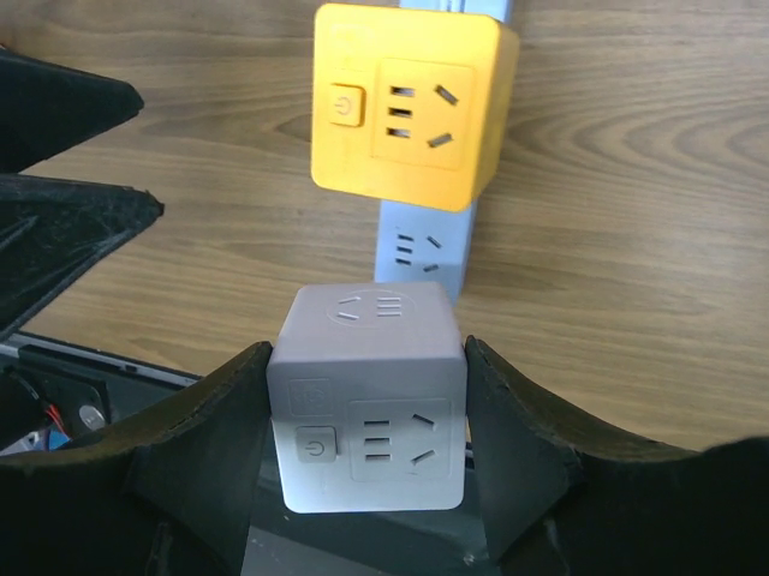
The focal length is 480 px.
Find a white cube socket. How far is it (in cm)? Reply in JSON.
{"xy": [367, 371], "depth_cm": 13.4}
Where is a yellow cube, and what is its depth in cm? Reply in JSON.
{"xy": [412, 84], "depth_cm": 14.6}
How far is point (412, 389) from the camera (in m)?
0.135
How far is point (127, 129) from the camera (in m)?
0.298
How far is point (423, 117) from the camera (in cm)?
14.9
